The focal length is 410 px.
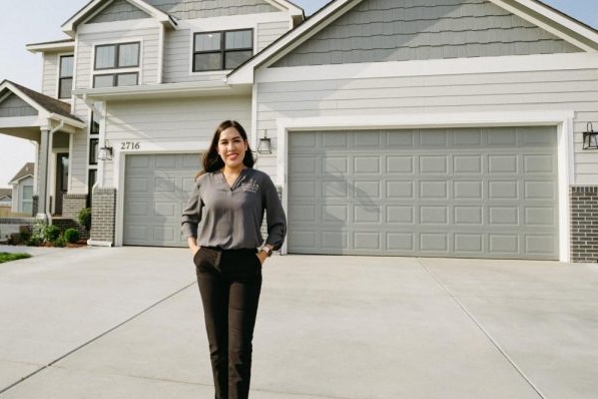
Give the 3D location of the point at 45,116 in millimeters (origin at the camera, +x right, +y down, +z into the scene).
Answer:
(-6973, -2278, 10273)

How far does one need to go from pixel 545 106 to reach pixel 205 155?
8236 millimetres

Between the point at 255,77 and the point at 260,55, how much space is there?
18.8 inches

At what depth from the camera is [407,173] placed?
8744 mm

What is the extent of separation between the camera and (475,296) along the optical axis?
531 centimetres

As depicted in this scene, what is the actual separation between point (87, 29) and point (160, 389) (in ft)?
42.8

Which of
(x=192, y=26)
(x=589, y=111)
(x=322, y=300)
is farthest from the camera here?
(x=192, y=26)

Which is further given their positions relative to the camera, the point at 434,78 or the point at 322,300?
the point at 434,78

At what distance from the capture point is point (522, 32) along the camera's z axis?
28.4 ft

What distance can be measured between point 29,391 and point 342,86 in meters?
7.87

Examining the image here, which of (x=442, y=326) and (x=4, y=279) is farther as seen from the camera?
(x=4, y=279)

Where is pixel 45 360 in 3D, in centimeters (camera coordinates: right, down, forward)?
(-178, 113, 266)

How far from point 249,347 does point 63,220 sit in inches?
422

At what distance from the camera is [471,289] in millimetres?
5717

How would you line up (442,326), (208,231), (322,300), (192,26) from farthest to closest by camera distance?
(192,26) → (322,300) → (442,326) → (208,231)

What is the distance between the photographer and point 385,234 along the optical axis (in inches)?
343

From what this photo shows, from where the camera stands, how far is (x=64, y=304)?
4.08 m

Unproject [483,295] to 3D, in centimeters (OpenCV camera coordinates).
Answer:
(219, 116, 538)

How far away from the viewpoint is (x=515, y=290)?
574 cm

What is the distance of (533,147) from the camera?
342 inches

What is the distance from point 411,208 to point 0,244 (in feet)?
32.5

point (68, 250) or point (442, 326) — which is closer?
point (442, 326)

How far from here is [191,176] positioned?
953 cm
